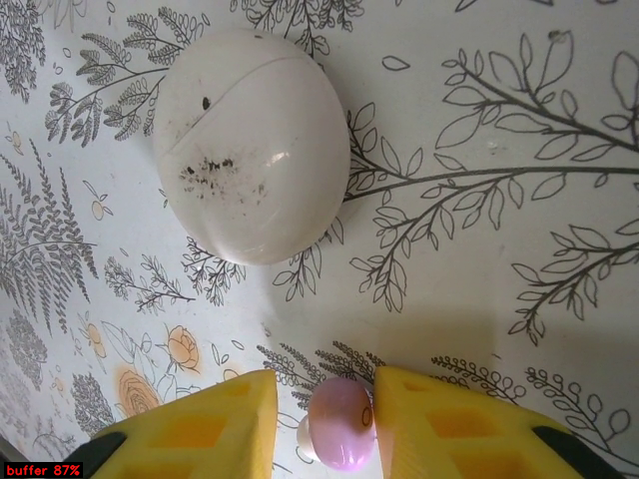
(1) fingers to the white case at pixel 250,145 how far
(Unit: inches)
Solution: 2.3
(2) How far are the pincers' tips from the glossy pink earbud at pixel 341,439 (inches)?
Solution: 0.5
